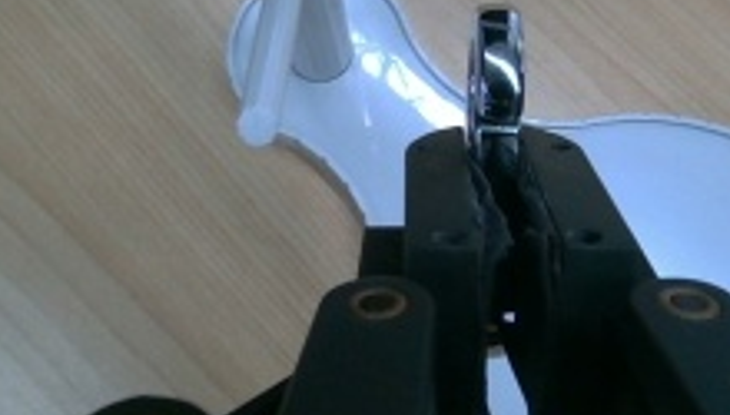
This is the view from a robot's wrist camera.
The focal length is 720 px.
What depth would a depth sensor at the camera report for the spot at (356, 300), in millimetres? Tell me briefly.
Approximately 75 mm.
how far away is the spot at (618, 400) from the camera in this shot
(Unit: millimetres) Answer in a sentence.
I'd estimate 77 mm.
Which is farther out, the spot at (512, 161) or the spot at (114, 323)? Answer in a sentence.
The spot at (114, 323) is further away.
Less than 100 mm between the lens and the spot at (671, 253)?
no
What depth would a depth sensor at the camera report for the spot at (725, 240), in millimetres? Tell me briefly.
Approximately 210 mm.
Based on this photo, what's the distance between the spot at (64, 31) and the spot at (356, 300), in millimetres? Tell me briefly.
Somewhere around 209 mm.
Any idea how far the spot at (512, 161) is from the spot at (618, 400), in millimetres? Tell me briefly.
~38 mm
If I'm looking through this camera, how far away is the spot at (64, 31), in millimetres? Tell me briefly.
Approximately 246 mm.
